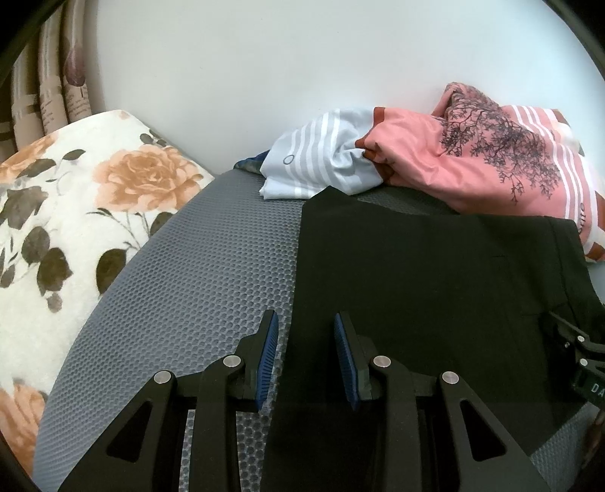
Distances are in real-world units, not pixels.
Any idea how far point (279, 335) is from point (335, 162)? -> 19.0 centimeters
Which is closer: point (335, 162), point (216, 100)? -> Point (335, 162)
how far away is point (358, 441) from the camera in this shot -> 8.0 centimeters
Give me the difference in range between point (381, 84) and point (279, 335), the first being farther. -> 13.6 centimeters
